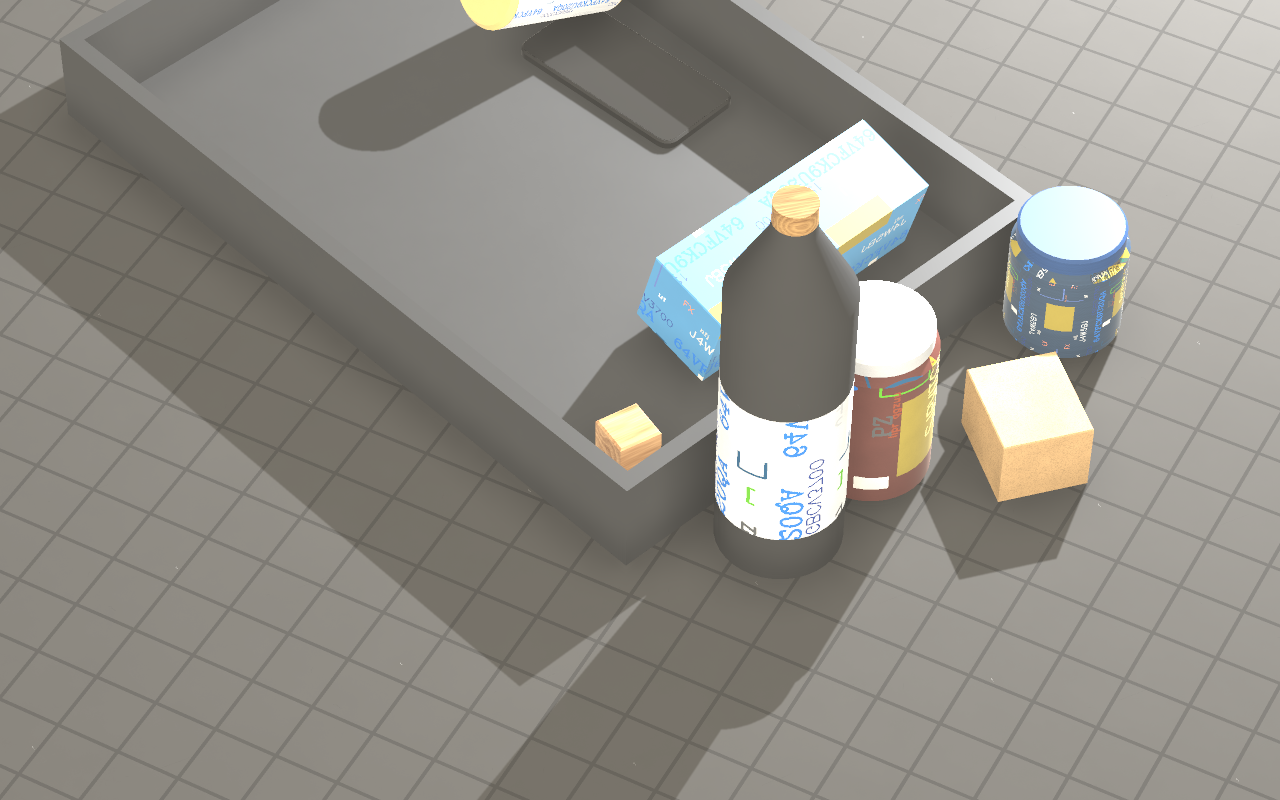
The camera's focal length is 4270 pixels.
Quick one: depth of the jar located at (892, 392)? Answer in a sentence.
It's roughly 2.82 m from the lens.
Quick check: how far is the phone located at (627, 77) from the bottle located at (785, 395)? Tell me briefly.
About 0.52 m.
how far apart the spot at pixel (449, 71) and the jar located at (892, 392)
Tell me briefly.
Just about 0.54 m.
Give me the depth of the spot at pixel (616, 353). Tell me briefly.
Depth: 3.00 m.
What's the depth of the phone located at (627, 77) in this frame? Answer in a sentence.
It's roughly 3.18 m from the lens.
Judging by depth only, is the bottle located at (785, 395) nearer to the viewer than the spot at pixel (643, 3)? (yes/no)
Yes
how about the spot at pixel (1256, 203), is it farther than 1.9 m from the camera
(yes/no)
Yes
